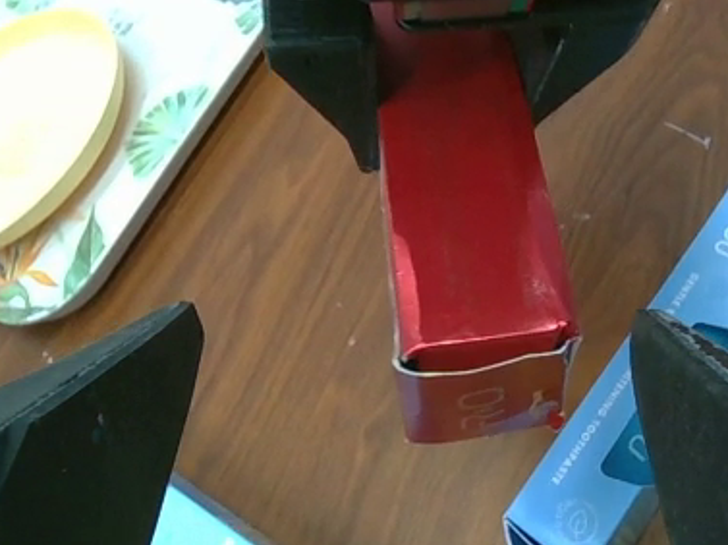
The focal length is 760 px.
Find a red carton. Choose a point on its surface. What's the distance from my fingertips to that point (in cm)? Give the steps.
Where the fingertips would meet: pixel (413, 332), depth: about 14.8 cm
Red carton: pixel (487, 331), depth: about 15.4 cm
Ahead = object depth - fingertip depth = 15.4 - 14.8 = 0.6 cm
Right of the fingertips: about 1.5 cm
Down from the fingertips: about 0.1 cm
Distance = sqrt(ahead^2 + right^2 + down^2) = sqrt(0.6^2 + 1.5^2 + 0.1^2) = 1.6 cm
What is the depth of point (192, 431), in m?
0.346
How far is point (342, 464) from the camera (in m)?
0.314
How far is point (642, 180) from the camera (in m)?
0.338
